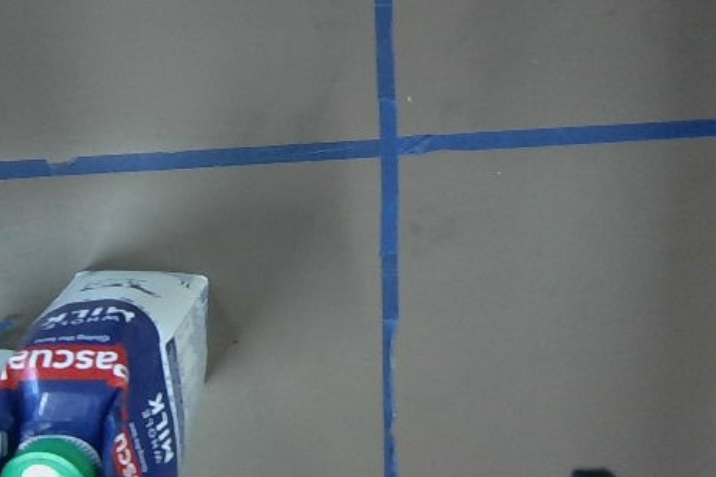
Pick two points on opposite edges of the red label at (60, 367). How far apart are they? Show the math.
Physical span ≈ 4.2 cm
Edges: (5, 367), (127, 367)
Span in the image = 127 - 5 = 122 px
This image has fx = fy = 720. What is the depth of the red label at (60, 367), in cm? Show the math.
Distance from the camera = focal length × physical span / span in the image = 720 × 4.2 / 122 = 24.8 cm
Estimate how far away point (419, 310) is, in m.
0.427
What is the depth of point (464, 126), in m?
0.405
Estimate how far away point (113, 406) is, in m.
0.245
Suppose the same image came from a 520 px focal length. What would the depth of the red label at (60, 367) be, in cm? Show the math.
Distance from the camera = focal length × physical span / span in the image = 520 × 4.2 / 122 = 17.9 cm
